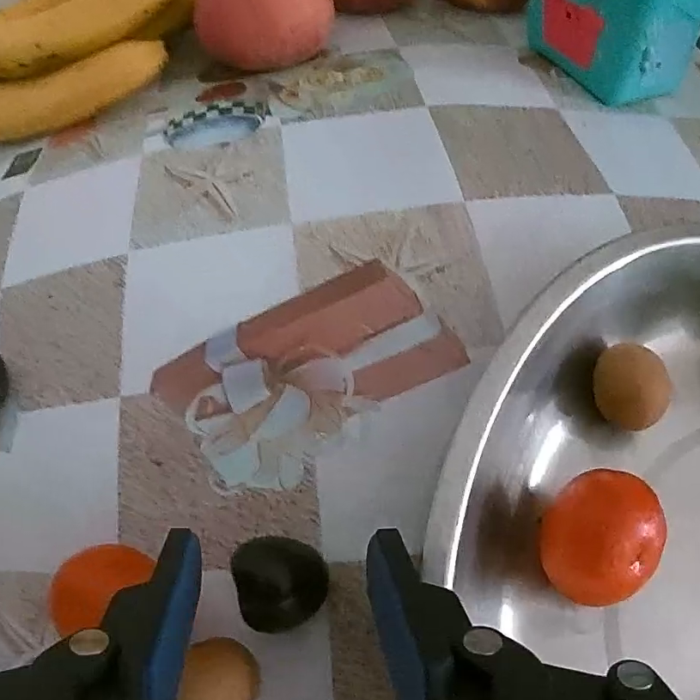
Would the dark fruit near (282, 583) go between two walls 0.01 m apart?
no

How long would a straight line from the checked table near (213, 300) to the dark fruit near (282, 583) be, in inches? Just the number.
4.1

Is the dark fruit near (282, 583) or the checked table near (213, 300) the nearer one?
dark fruit

